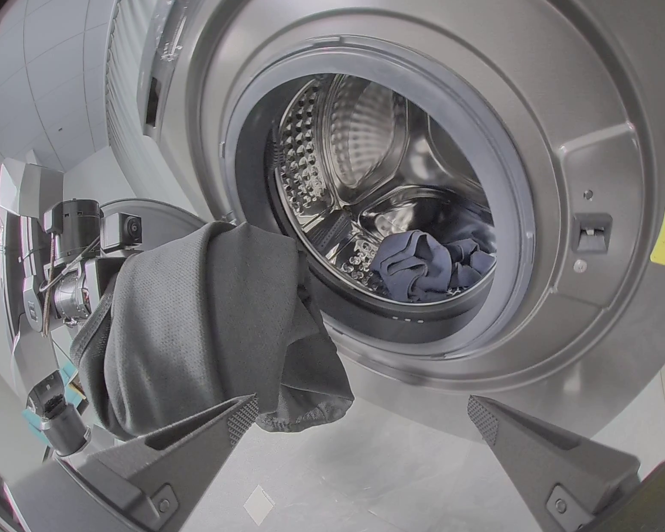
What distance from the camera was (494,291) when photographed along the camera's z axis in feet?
0.418

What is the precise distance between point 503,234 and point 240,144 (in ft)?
0.771

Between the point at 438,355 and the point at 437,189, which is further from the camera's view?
the point at 437,189

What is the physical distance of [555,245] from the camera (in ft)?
0.286

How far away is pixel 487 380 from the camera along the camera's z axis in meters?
0.187

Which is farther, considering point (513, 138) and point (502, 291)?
point (502, 291)

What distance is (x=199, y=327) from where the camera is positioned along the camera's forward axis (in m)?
0.107

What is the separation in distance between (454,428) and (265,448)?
53.0 cm

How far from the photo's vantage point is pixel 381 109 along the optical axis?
360 millimetres

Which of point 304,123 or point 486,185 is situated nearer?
point 486,185

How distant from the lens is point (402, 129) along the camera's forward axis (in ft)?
1.147

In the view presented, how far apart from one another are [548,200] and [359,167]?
43.9 centimetres

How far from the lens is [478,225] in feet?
1.359

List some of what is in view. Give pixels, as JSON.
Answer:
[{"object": "drum", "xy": [442, 202]}]

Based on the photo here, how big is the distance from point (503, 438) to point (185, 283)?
169 mm

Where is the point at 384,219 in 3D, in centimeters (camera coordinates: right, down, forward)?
(12.5, -11.6, 53.3)

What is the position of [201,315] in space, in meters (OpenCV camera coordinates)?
(-0.071, 0.025, 0.110)

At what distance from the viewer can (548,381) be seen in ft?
0.414
